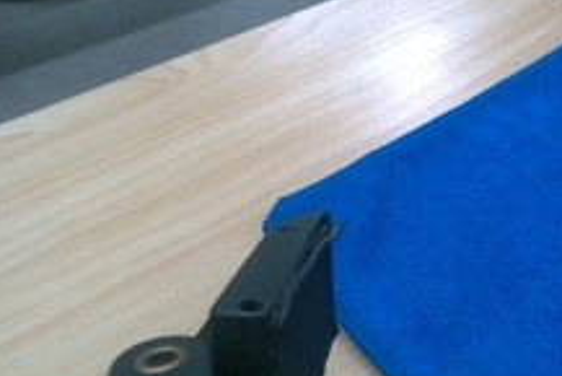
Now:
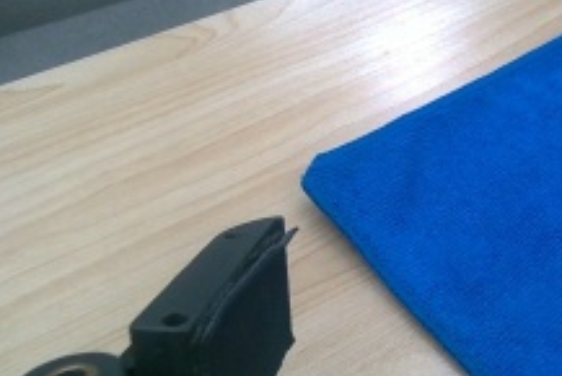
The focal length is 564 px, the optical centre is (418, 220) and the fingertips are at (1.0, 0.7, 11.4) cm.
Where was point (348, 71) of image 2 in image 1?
[319, 107]
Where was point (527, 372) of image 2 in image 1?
out of view
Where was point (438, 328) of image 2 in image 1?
out of view
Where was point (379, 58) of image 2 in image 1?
[351, 92]
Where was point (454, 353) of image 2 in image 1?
out of view
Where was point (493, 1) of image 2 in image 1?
[468, 28]
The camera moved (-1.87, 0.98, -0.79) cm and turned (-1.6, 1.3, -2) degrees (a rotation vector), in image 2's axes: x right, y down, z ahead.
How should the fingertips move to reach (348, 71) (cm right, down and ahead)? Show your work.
Same point in image 1: (319, 107)
Lens distortion: small
Without the rotation = (319, 107) rotated by (1.6, -1.3, 2) degrees = (309, 86)
Parallax in x = 309 - 348 = -39 px
Pixels from centre = 309 - 418 = -109 px
Depth = (focal length × move right - pixels from centre × move ahead) / parallax = (564 × (-1.87) - (-109) × (-0.79)) / (-39) = (-1054.68 - 86.11) / (-39) = -1140.79 / (-39) = 29.3 cm
Right of the camera = (x - centre x) × depth / focal length = (348 - 418) × 29.3 / 564 = -3.6 cm
Down from the camera = (y - centre y) × depth / focal length = (71 - 220) × 29.3 / 564 = -7.7 cm
Offset = (right, down, depth) - fingertips = (-3.6, -7.7, 29.3) - (1.0, 0.7, 11.4) = (-4.6, -8.4, 17.9) cm
Would the fingertips close on that exact spot? no
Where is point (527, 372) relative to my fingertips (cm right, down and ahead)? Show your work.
Same point in image 1: out of view, so can't triangulate
Depth ≈ 19.2 cm
Right of the camera = (x - centre x) × depth / focal length = (527 - 418) × 19.2 / 564 = 3.7 cm
Down from the camera = (y - centre y) × depth / focal length = (372 - 220) × 19.2 / 564 = 5.2 cm
Offset = (right, down, depth) - fingertips = (3.7, 5.2, 19.2) - (1.0, 0.7, 11.4) = (2.7, 4.5, 7.8) cm
Would the fingertips close on that exact spot? no
